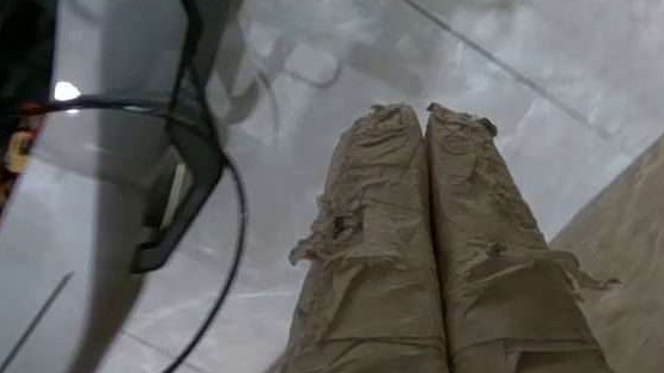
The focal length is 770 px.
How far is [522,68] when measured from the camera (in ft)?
2.148

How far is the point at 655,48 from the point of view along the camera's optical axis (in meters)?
0.632

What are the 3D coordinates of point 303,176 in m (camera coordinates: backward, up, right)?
(-0.747, 0.011, -0.027)

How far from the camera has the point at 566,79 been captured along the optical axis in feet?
2.147

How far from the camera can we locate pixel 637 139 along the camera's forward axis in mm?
678

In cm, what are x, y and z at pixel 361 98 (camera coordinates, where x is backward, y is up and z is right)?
(-69.2, 8.1, 2.8)

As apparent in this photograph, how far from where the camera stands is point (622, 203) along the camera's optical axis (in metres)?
0.705

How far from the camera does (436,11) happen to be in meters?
0.638

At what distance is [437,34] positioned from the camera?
0.649 metres

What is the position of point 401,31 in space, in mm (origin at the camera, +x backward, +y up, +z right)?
(-652, 134, 60)

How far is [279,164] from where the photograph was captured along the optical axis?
74.2cm

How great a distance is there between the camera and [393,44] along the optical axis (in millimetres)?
660
